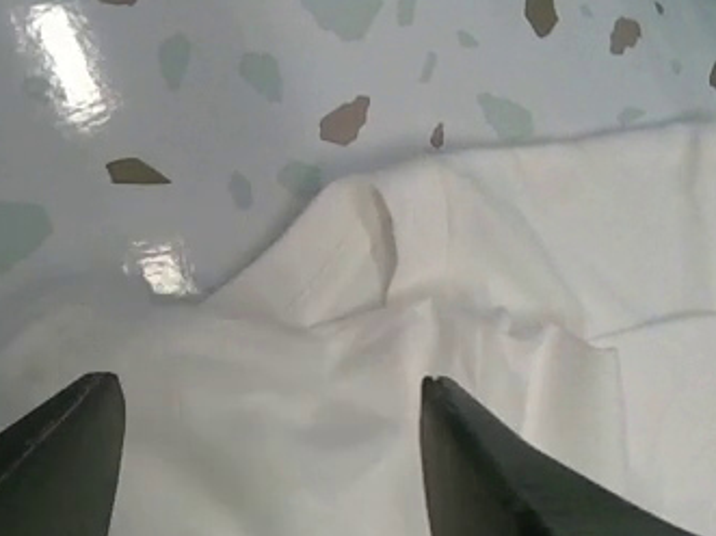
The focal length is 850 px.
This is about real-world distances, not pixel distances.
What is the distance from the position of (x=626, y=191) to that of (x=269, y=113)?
0.471 ft

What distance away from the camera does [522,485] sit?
0.097 metres

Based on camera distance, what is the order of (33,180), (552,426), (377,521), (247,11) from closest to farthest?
1. (33,180)
2. (247,11)
3. (377,521)
4. (552,426)

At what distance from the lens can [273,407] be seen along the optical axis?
0.262m

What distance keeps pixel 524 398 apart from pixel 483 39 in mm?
126

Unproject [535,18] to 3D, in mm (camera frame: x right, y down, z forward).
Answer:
(62, -87, 297)

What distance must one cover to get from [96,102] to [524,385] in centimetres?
17.5

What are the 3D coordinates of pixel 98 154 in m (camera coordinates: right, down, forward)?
(-0.073, -0.032, 0.234)

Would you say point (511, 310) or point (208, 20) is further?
point (511, 310)

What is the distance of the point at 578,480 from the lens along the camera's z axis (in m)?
0.100

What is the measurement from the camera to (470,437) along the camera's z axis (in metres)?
0.114

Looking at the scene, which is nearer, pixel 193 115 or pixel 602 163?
pixel 193 115

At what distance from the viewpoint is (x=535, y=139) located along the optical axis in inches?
11.81

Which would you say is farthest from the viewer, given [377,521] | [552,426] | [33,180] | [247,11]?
[552,426]

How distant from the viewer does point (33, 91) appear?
0.738 feet

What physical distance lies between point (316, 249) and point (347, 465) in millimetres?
71

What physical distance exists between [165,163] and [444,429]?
0.147 meters

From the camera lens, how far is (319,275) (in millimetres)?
266

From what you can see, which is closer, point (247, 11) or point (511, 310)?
point (247, 11)

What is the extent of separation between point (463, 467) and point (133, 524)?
16.4 centimetres

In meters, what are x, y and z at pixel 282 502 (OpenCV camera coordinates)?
(-0.024, 0.074, 0.265)

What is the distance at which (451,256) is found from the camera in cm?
28.8

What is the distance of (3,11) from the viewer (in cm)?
22.0
